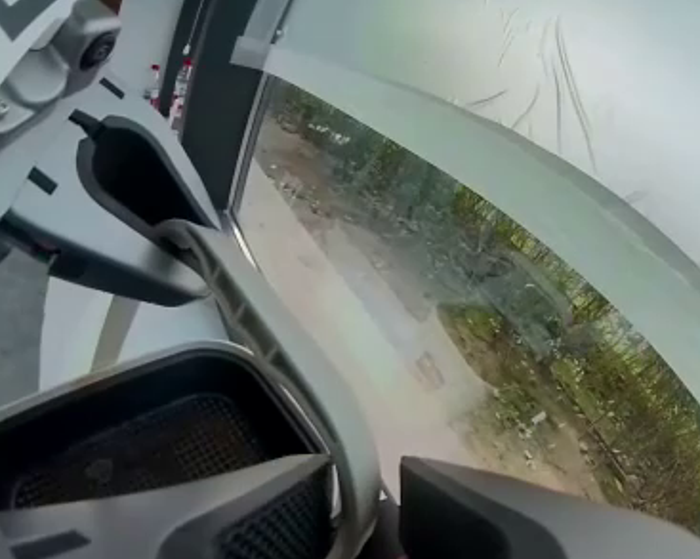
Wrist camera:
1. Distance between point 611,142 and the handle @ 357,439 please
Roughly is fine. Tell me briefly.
The real-world distance between point 611,142 and the handle @ 357,439 is approximately 8 inches.
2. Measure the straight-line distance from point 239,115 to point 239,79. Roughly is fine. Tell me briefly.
As the crow flies, point 239,115 to point 239,79 is 3 inches.
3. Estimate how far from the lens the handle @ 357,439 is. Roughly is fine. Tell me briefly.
The distance from the camera to the handle @ 357,439 is 4 inches.
